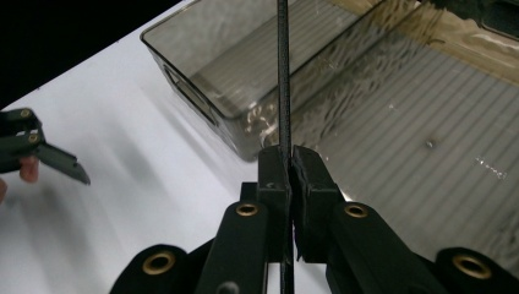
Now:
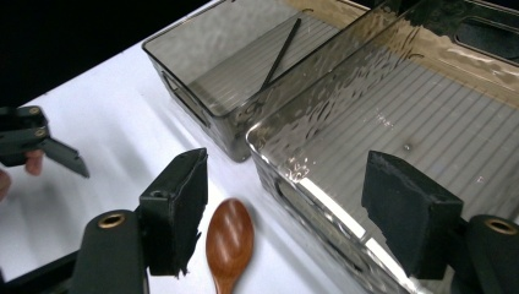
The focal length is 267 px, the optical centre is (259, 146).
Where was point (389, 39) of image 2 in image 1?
[411, 25]
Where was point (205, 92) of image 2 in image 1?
[209, 85]
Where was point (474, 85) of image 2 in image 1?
[501, 74]
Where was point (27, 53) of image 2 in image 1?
[15, 44]
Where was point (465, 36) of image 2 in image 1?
[494, 18]
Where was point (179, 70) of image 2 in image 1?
[180, 61]
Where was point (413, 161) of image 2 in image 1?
[435, 158]
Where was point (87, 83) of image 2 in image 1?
[82, 77]
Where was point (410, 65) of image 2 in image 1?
[430, 52]
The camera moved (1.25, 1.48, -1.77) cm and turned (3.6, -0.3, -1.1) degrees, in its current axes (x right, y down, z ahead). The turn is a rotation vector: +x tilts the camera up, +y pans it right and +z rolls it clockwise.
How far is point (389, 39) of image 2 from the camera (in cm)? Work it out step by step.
In image 1: (411, 25)
Lens distortion: small
With the camera's turn undone = (411, 25) rotated by (-3.6, 0.3, 1.1) degrees = (411, 47)
Shift in x = 411 - 389 = 22 px
Pixels from centre = 411 - 259 = 152 px
Depth = (focal length * move right - pixels from centre * move ahead) / shift = (267 * 1.25 - 152 * (-1.77)) / 22 = (333.75 - (-269.04)) / 22 = 602.79 / 22 = 27.4 cm
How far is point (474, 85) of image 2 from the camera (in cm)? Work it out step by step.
In image 1: (501, 74)
Lens distortion: small
With the camera's turn undone = (501, 74) rotated by (-3.6, 0.3, 1.1) degrees = (501, 96)
Shift in x = 501 - 474 = 27 px
Pixels from centre = 501 - 259 = 242 px
Depth = (focal length * move right - pixels from centre * move ahead) / shift = (267 * 1.25 - 242 * (-1.77)) / 27 = (333.75 - (-428.34)) / 27 = 762.09 / 27 = 28.2 cm
